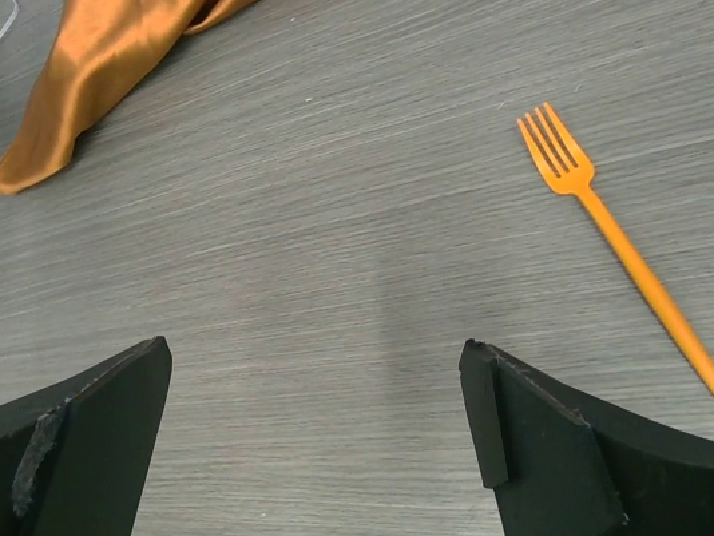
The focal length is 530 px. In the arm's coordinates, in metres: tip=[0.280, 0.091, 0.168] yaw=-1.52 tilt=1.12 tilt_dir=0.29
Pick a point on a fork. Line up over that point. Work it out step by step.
Fork: at (564, 166)
Going straight down, the gripper lands at: (444, 373)
Error right in the picture ≈ 0.068 m
Error up in the picture ≈ 0.106 m
Picture right, in the arm's axes = (cos(yaw), sin(yaw)) = (cos(-1.52), sin(-1.52)) = (0.051, -0.999)
Picture up, in the arm's axes = (-sin(yaw), cos(yaw)) = (0.999, 0.051)
Move = error right * picture right + error up * picture up = 0.068 * (0.051, -0.999) + 0.106 * (0.999, 0.051) = (0.109, -0.063) m
Goal = tip + move = (0.280, 0.091) + (0.109, -0.063) = (0.389, 0.028) m
Length of the move = sqrt(0.109^2 + (-0.063)^2) = 0.126 m
Lined up before the move (within 0.02 m)? 0.126 >= 0.02, so no
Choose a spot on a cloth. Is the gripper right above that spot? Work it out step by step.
Cloth: at (125, 19)
Going straight down, the gripper lands at: (444, 373)
Error right in the picture ≈ -0.210 m
Error up in the picture ≈ 0.256 m
Picture right, in the arm's axes = (cos(yaw), sin(yaw)) = (cos(-1.52), sin(-1.52)) = (0.051, -0.999)
Picture up, in the arm's axes = (-sin(yaw), cos(yaw)) = (0.999, 0.051)
Move = error right * picture right + error up * picture up = -0.210 * (0.051, -0.999) + 0.256 * (0.999, 0.051) = (0.245, 0.223) m
Goal = tip + move = (0.280, 0.091) + (0.245, 0.223) = (0.525, 0.314) m
Length of the move = sqrt(0.245^2 + 0.223^2) = 0.331 m
Lined up (within 0.02 m)? 0.331 >= 0.02, so no
